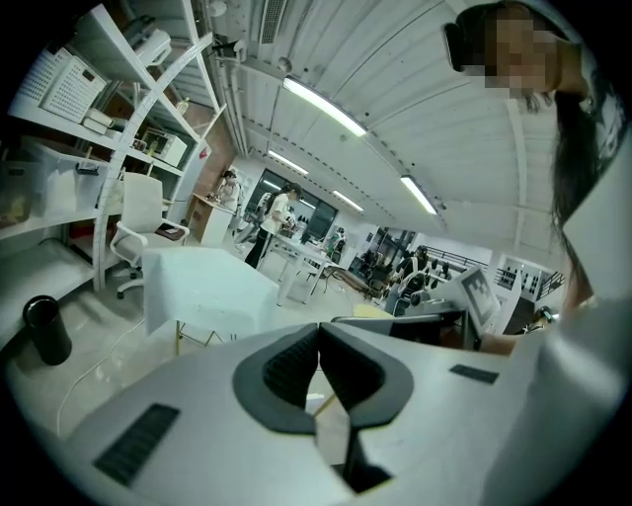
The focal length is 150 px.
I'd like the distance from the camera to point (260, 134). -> From where the picture was taken, point (260, 134) is about 295 centimeters away.
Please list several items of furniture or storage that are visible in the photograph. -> Shelves, a chair, tables, baskets and bins
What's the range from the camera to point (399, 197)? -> The distance from the camera to point (399, 197) is 336 centimeters.
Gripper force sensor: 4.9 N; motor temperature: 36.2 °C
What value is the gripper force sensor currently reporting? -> 4.9 N
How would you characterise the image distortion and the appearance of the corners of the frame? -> Strong fisheye distortion with dark corners
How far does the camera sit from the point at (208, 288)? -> Looking through the camera, the point at (208, 288) is about 47 centimeters away.
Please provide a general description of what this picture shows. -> The picture shows a wide-angle view from above a gripper of a workshop-like room with shelving, a chair, tables and several people.
